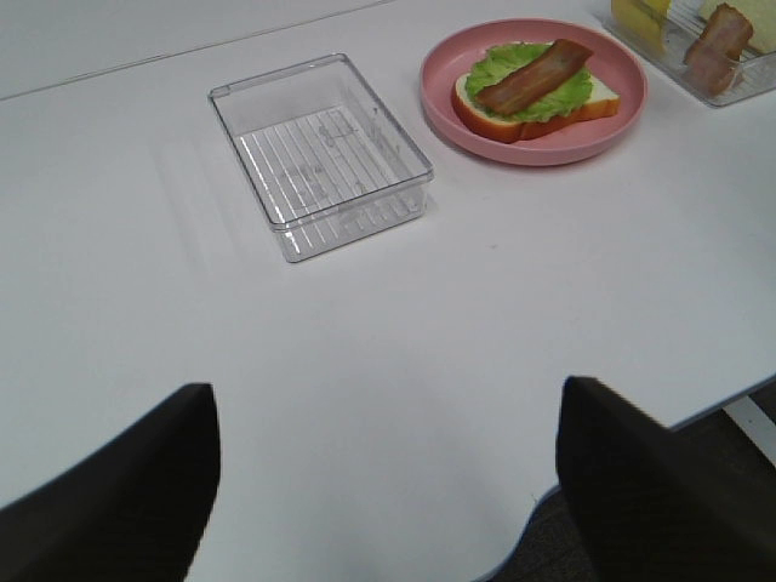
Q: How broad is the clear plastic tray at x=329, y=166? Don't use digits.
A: Fourteen centimetres
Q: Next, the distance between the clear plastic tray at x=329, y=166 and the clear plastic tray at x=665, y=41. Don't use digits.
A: Thirty-six centimetres
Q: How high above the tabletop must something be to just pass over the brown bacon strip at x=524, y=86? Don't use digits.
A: Four centimetres
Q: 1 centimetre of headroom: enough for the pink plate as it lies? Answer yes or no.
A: No
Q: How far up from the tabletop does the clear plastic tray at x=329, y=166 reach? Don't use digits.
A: Five centimetres
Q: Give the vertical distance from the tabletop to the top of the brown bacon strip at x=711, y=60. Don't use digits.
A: Eight centimetres
